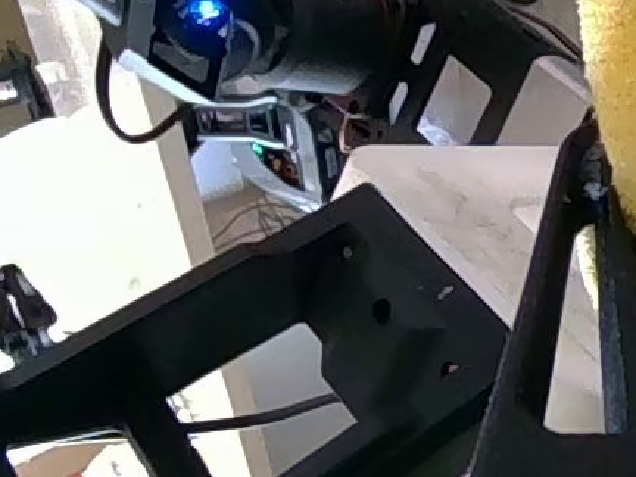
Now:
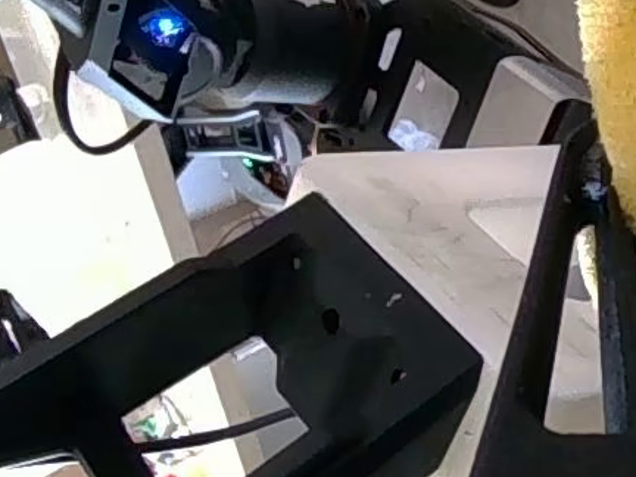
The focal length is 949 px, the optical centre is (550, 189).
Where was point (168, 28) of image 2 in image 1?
[207, 12]
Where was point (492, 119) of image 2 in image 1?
[524, 117]
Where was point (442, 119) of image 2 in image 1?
[465, 115]
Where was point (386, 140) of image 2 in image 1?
[415, 133]
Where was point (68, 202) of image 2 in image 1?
[83, 180]
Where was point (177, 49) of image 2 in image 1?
[216, 32]
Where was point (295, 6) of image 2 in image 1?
out of view
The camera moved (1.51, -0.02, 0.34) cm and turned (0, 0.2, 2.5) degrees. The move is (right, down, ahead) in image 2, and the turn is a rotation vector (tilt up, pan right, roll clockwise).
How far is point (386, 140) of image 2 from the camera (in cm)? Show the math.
Same point in image 1: (415, 133)
Lens distortion: small
With the camera's turn undone = (415, 133) rotated by (0, -0.2, -2.5) degrees = (409, 139)
Disparity in x = 409 − 386 = 23 px
Pixels from centre = 409 − 550 = -141 px
Depth = (focal length × move right − pixels from centre × move ahead) ÷ disparity = (949 × 1.51 − (-141) × 0.34) ÷ 23 = (1432.99 − (-47.94)) ÷ 23 = 1480.93 ÷ 23 = 64.4 cm
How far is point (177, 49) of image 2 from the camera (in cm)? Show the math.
Same point in image 1: (216, 32)
Lens distortion: small
With the camera's turn undone = (216, 32) rotated by (0, -0.2, -2.5) degrees = (206, 47)
Disparity in x = 206 − 177 = 29 px
Pixels from centre = 206 − 550 = -344 px
Depth = (focal length × move right − pixels from centre × move ahead) ÷ disparity = (949 × 1.51 − (-344) × 0.34) ÷ 29 = (1432.99 − (-116.96)) ÷ 29 = 1549.95 ÷ 29 = 53.4 cm
